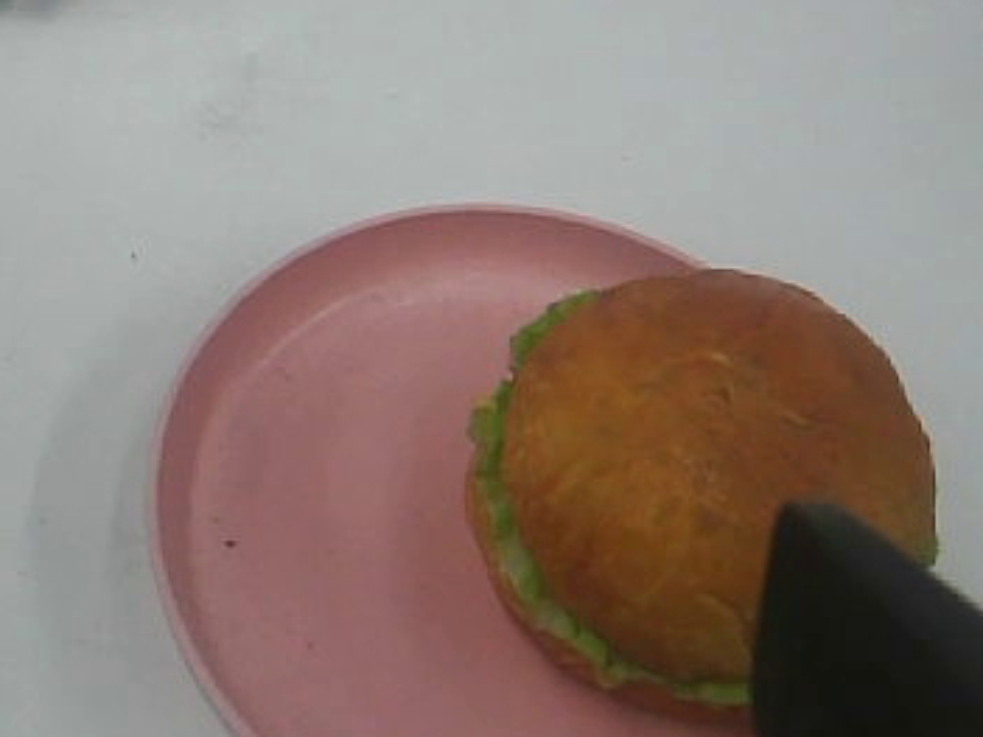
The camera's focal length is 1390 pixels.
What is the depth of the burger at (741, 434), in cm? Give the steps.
Real span ≈ 10.8 cm
Edges: (511, 612), (868, 337)
Apparent span = √((868 - 511)² + (612 - 337)²) = 451 px
Depth = focal length · real span / apparent span = 1390 · 10.8 / 451 = 33.3 cm
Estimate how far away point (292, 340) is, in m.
0.43
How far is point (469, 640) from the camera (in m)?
0.37
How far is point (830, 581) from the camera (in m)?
0.10
